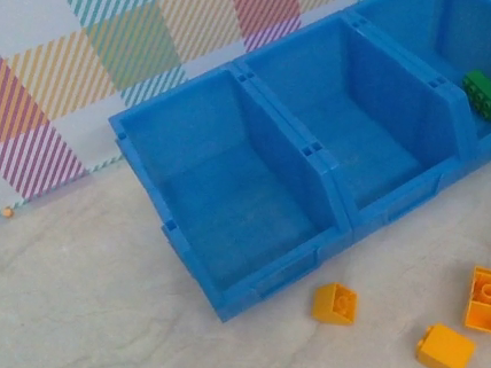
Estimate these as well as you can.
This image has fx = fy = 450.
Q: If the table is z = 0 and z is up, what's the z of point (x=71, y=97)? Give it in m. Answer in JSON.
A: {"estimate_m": 0.097}
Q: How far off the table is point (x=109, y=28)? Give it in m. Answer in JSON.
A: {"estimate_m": 0.155}
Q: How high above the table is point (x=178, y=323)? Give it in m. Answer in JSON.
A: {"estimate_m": 0.000}
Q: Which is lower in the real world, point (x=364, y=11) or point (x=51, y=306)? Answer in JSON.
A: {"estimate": "point (x=51, y=306)"}
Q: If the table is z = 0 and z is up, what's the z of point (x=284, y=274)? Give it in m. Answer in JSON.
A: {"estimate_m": 0.040}
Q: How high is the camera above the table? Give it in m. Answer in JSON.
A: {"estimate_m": 0.428}
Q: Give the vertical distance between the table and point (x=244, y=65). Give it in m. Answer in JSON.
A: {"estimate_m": 0.114}
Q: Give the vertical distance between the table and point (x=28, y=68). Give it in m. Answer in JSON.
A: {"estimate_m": 0.147}
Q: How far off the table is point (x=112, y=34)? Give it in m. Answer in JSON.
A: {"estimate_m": 0.148}
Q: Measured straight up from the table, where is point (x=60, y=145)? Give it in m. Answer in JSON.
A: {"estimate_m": 0.042}
